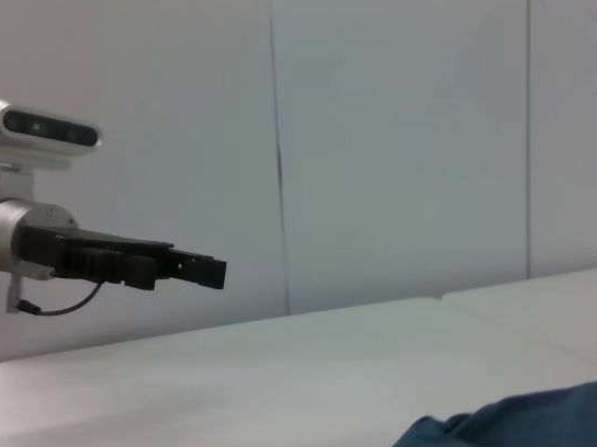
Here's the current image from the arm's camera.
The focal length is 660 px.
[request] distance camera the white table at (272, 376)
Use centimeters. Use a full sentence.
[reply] Along the camera's viewing axis, the white table at (272, 376) is 68.7 centimeters out.
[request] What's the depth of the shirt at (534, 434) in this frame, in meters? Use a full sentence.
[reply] The shirt at (534, 434) appears at a camera distance of 0.509 meters.
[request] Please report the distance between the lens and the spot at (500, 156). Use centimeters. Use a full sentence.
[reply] The range from the camera to the spot at (500, 156) is 100.1 centimeters.
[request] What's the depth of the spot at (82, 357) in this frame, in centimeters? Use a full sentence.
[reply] The spot at (82, 357) has a depth from the camera of 78.1 centimeters.
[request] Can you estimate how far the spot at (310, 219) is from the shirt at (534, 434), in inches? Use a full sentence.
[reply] The distance of the shirt at (534, 434) from the spot at (310, 219) is about 19.5 inches.
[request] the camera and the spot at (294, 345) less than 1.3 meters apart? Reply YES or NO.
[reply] YES
